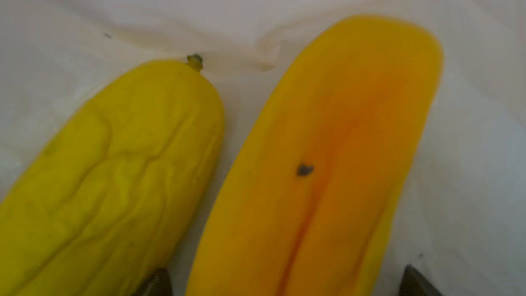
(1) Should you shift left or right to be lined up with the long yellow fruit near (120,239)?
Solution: left
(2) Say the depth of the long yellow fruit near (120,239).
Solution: 8.8 cm
